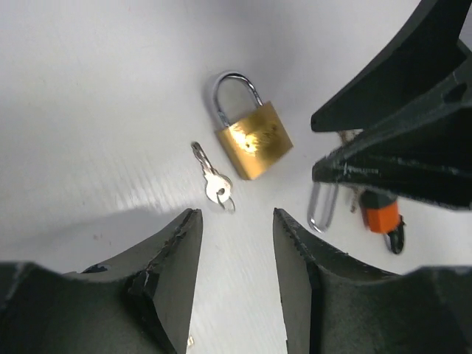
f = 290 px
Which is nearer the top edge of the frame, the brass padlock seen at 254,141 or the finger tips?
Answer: The brass padlock seen at 254,141
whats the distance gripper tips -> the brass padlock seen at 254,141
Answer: Around 6.6 cm
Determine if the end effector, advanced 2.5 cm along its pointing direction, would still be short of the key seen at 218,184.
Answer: Yep
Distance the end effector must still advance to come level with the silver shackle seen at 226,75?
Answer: Around 10.2 cm
